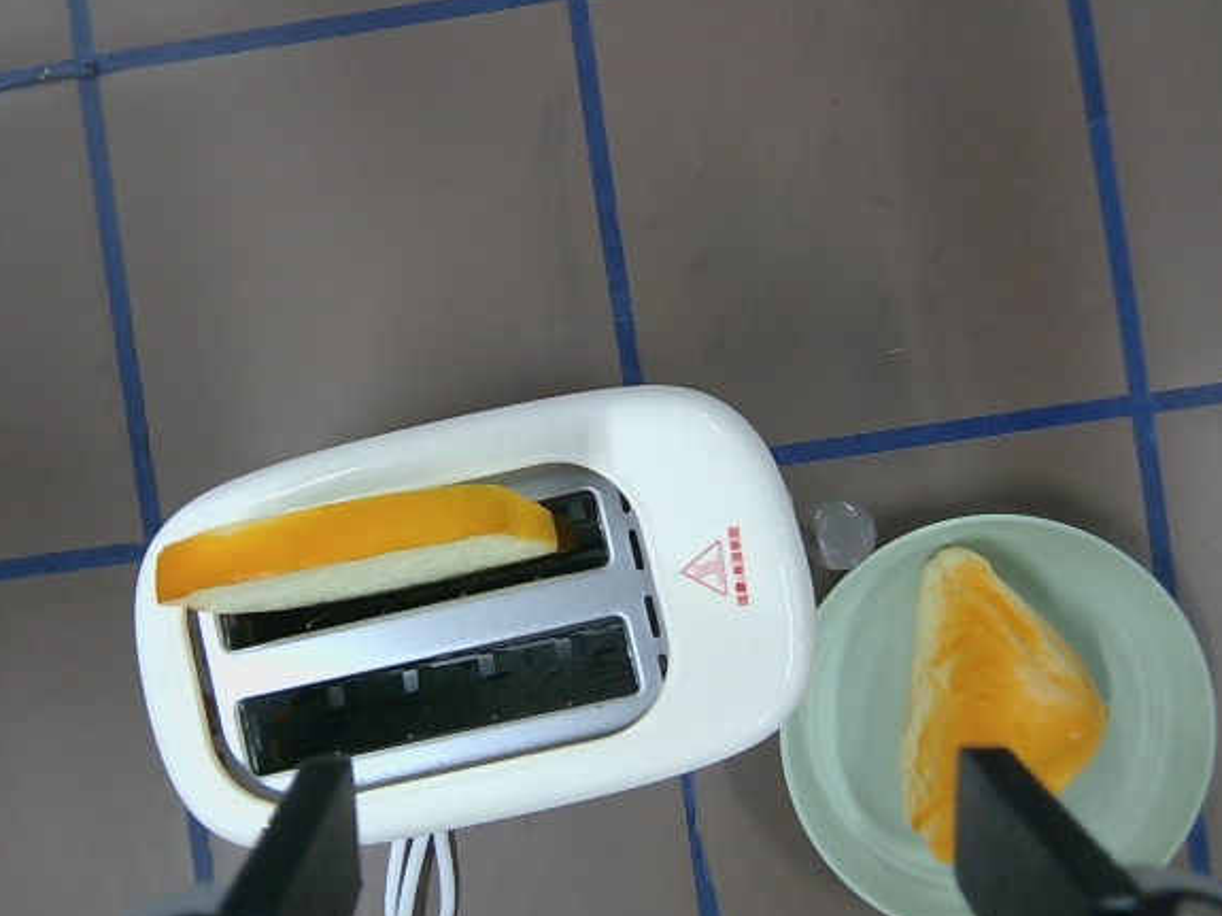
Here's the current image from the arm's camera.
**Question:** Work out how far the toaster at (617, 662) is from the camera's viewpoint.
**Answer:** I'd say 34.6 centimetres.

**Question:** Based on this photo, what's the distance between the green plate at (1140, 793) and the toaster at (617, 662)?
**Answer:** My estimate is 29.3 centimetres.

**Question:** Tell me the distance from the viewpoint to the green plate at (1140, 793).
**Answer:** I'd estimate 46.4 centimetres.

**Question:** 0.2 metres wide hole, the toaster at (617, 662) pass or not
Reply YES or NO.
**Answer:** YES

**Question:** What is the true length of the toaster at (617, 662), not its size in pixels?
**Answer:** 21.7 centimetres, roughly.

